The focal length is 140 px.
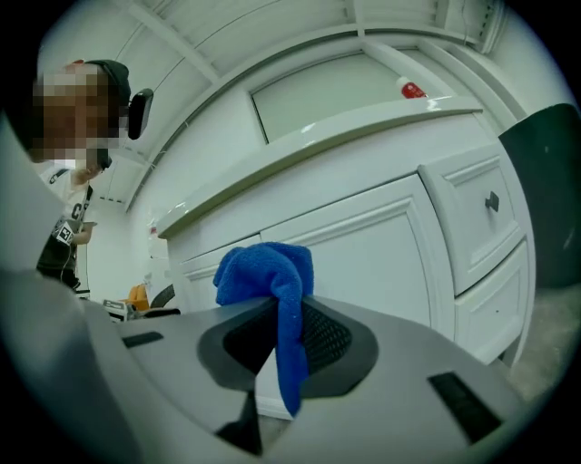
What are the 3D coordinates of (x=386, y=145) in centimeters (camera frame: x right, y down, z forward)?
(16.7, -14.5, 18.8)

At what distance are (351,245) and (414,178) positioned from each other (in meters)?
0.155

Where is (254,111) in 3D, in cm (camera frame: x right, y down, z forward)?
(-37.3, -123.4, 114.7)

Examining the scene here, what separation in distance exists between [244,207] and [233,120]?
1.383 meters

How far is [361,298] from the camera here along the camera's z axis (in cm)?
18.6

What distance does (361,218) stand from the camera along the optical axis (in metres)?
0.196

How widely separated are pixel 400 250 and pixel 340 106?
50.31 inches

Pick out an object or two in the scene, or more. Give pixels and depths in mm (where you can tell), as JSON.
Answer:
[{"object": "dark knob", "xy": [490, 202]}, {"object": "cloth", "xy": [268, 273], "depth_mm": 100}, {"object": "door panel", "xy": [363, 246], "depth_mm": 194}]

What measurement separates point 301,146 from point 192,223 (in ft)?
1.048

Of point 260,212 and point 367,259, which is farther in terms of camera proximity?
point 260,212

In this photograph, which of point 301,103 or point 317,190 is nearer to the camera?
point 317,190

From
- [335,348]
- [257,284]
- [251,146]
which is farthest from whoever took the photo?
[251,146]

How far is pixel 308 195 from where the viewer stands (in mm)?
225

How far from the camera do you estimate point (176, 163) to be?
1.380 m

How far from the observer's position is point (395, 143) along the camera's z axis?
7.18 inches

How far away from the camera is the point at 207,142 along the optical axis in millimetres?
1165

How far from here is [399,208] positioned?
178mm

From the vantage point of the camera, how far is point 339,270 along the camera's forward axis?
0.202 meters
